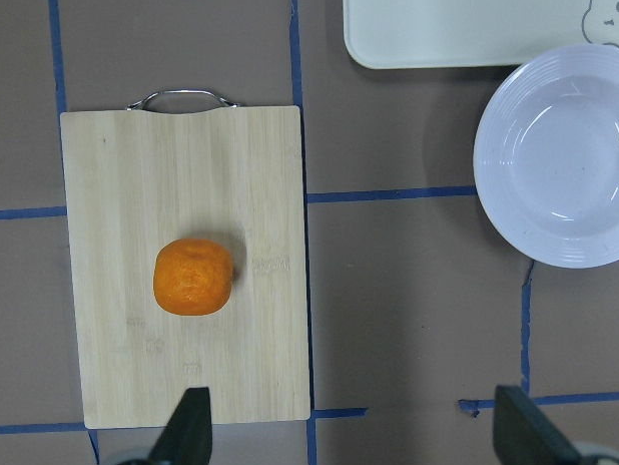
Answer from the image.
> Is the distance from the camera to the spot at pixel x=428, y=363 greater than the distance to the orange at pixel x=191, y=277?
Yes
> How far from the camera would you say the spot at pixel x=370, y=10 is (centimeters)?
46.6
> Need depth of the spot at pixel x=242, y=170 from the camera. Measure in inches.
18.4
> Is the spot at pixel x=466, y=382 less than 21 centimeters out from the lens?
No
